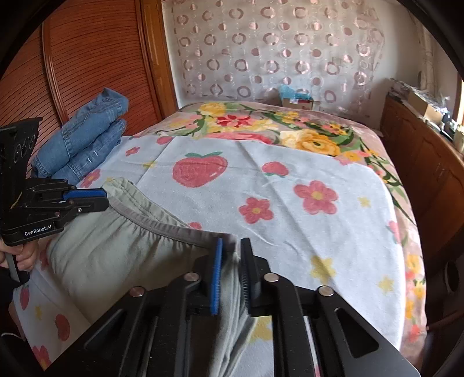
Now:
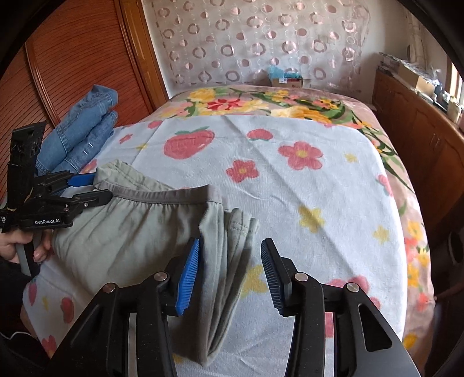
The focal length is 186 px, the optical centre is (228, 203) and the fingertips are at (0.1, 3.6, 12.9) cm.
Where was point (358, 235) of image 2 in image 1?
[365, 286]
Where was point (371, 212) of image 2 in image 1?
[379, 261]
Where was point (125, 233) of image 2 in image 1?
[130, 263]
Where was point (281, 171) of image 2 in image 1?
[296, 215]
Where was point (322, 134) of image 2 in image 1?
[338, 172]
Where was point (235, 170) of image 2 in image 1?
[248, 209]
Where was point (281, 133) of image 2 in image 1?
[297, 169]
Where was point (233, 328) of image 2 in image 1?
[238, 370]
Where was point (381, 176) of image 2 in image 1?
[391, 222]
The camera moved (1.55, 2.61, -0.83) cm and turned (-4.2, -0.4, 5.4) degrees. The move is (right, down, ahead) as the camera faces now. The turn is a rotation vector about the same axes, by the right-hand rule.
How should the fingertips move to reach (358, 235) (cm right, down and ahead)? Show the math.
Same point in image 1: (365, 286)
Lens distortion: too large to triangulate
Depth by eye ≈ 13.5 cm
Right of the camera ≈ 11.7 cm
Down from the camera ≈ 2.9 cm
Offset = (right, down, depth) − fingertips = (11.7, 2.9, 13.5) − (0.1, 3.6, 12.9) = (11.6, -0.7, 0.6) cm
Between the fingers? no
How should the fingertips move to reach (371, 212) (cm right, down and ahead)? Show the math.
Same point in image 1: (379, 261)
Lens distortion: too large to triangulate
Depth by eye ≈ 14.5 cm
Right of the camera ≈ 14.2 cm
Down from the camera ≈ 0.9 cm
Offset = (right, down, depth) − fingertips = (14.2, 0.9, 14.5) − (0.1, 3.6, 12.9) = (14.1, -2.7, 1.6) cm
Between the fingers? no
